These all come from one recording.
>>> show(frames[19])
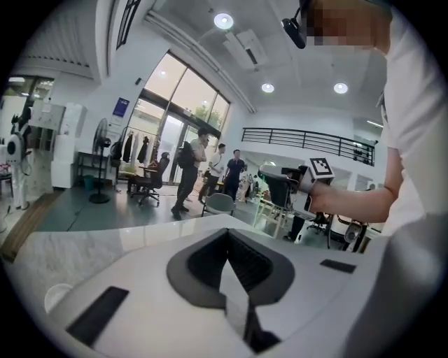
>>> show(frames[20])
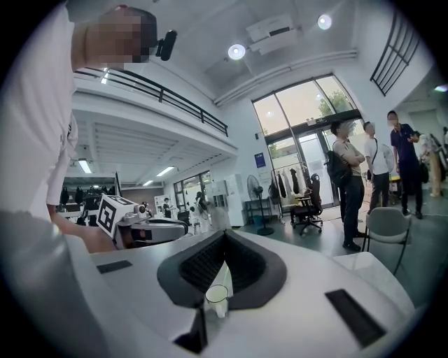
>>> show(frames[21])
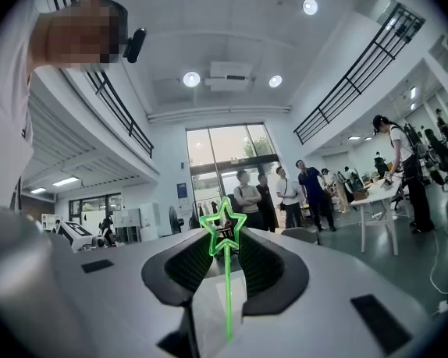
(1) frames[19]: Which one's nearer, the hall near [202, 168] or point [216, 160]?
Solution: point [216, 160]
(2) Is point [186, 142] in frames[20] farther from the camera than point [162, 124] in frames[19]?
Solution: no
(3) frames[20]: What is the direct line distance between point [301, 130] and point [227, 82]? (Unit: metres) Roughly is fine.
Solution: 3.7
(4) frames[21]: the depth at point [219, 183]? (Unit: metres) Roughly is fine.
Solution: 4.0
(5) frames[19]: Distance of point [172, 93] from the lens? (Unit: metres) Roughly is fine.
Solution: 2.6
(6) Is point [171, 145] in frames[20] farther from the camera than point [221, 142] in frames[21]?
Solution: no
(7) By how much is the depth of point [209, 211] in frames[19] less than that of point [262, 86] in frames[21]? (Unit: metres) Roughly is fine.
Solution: 2.6
